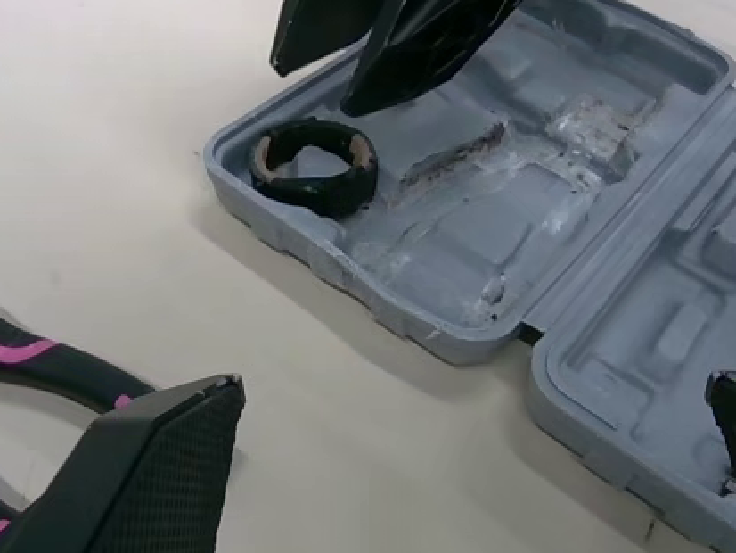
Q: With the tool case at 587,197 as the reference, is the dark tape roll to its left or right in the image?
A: left
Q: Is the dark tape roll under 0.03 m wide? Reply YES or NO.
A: NO
